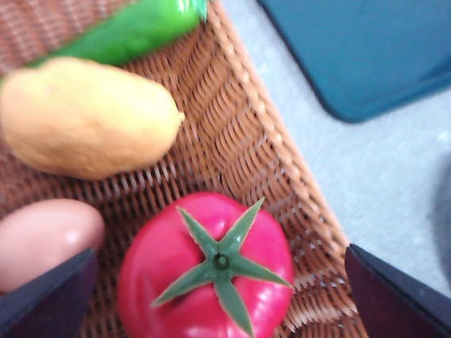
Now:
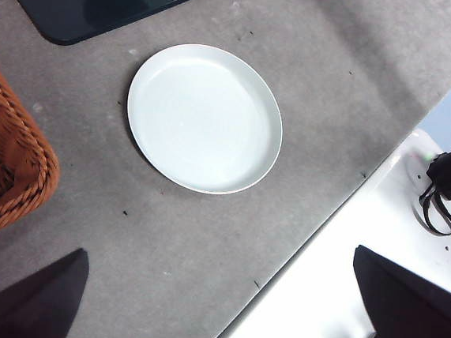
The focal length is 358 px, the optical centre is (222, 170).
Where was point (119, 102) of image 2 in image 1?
[429, 216]
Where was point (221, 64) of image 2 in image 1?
out of view
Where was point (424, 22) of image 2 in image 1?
out of view
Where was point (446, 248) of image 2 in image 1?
out of view
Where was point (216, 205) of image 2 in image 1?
out of view
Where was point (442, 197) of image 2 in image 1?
out of view
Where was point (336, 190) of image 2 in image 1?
out of view
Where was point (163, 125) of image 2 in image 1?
out of view
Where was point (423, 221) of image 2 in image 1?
out of view
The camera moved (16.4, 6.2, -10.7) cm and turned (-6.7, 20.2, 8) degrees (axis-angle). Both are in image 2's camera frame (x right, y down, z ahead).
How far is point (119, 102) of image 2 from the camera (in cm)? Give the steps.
Match in image 1: (429, 216)
Lens distortion: small
With the camera's turn undone = (429, 216) rotated by (6.7, -20.2, -8) degrees = (285, 153)
Parallax in x = 285 - 119 = 166 px
Pixels from centre = 285 - 222 = 63 px
Depth = (focal length × move right - pixels from centre × move ahead) / parallax = (358 × 16.4 - 63 × (-10.7)) / 166 = (5871.2 - (-674.1)) / 166 = 6545.3 / 166 = 39.4 cm
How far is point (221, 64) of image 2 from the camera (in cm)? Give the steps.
Match in image 1: out of view, so can't triangulate
Depth by eye ≈ 45.4 cm
